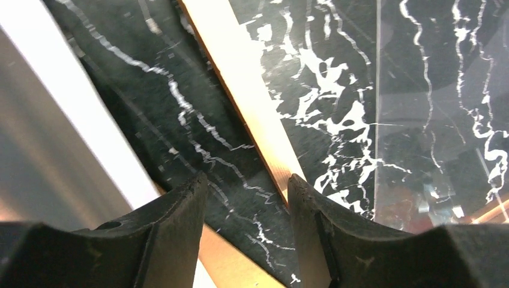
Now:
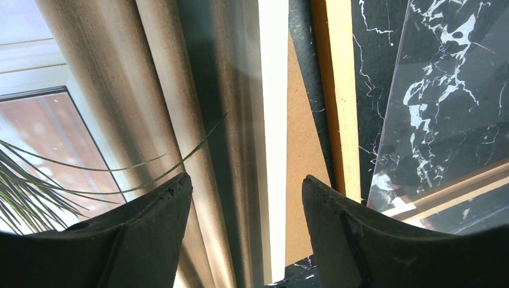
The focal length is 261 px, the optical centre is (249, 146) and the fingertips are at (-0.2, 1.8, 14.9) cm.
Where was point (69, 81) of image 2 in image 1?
out of view
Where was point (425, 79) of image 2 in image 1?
[332, 169]
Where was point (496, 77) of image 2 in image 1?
[417, 144]
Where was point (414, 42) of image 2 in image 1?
[297, 143]
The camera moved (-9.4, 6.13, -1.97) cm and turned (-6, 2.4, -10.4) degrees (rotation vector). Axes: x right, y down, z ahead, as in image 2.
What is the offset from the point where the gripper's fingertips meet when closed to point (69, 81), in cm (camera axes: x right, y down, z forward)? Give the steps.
Same point in image 1: out of view, so can't triangulate
Depth ≈ 14.2 cm
Right of the camera ≈ -10.0 cm
Down from the camera ≈ -3.6 cm
Offset = (right, down, depth) - fingertips = (-10.0, -3.6, 14.2) - (-0.2, 1.8, 14.9) = (-9.8, -5.4, -0.7) cm
If I closed now, would that point be between the fingertips? no
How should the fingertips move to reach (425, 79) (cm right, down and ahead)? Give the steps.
Same point in image 1: (332, 169)
Lens distortion: small
Without the rotation = (332, 169) rotated by (6, -2.4, 10.4) degrees = (317, 155)
Shift in x = 317 - 425 = -108 px
Pixels from centre = 317 - 249 = 68 px
Depth = (focal length * move right - pixels from centre * move ahead) / shift = (261 * (-9.4) - 68 * (-1.97)) / (-108) = (-2453.4 - (-133.96)) / (-108) = -2319.44 / (-108) = 21.5 cm
Right of the camera ≈ 14.8 cm
Down from the camera ≈ -5.6 cm
Offset = (right, down, depth) - fingertips = (14.8, -5.6, 21.5) - (-0.2, 1.8, 14.9) = (15.0, -7.4, 6.6) cm
If I closed now, would that point be between the fingertips? no
